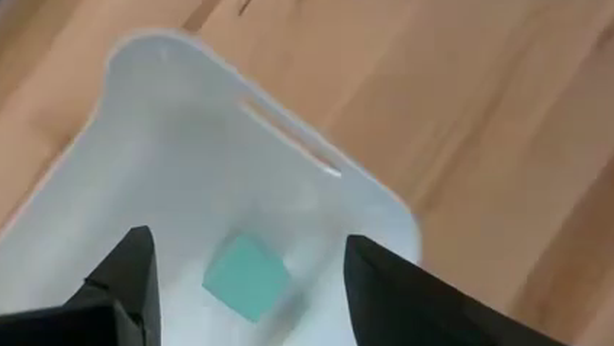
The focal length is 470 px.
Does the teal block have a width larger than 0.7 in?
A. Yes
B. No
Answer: A
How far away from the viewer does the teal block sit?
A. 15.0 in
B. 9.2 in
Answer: B
